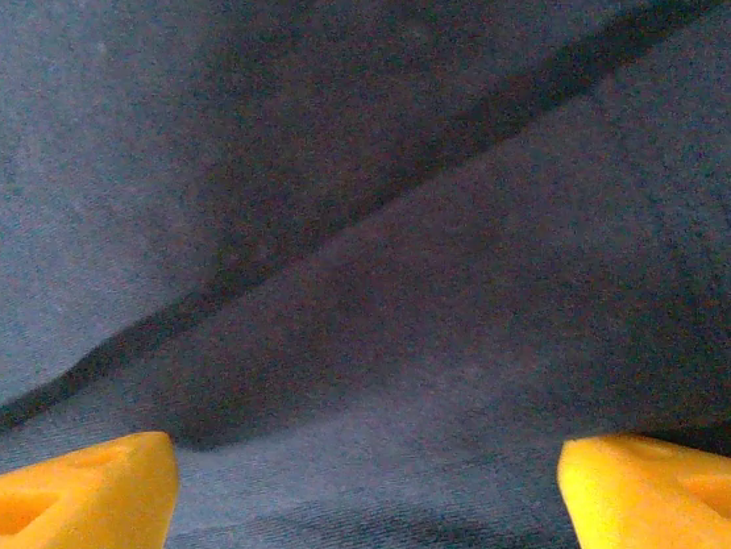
**Need depth of the point at (x=395, y=92) from the camera.**
approximately 3.2 in

**How far does the camera sit from the point at (x=482, y=306)?**
approximately 3.3 in

**What's the depth to the point at (x=266, y=177)?**
approximately 3.5 in

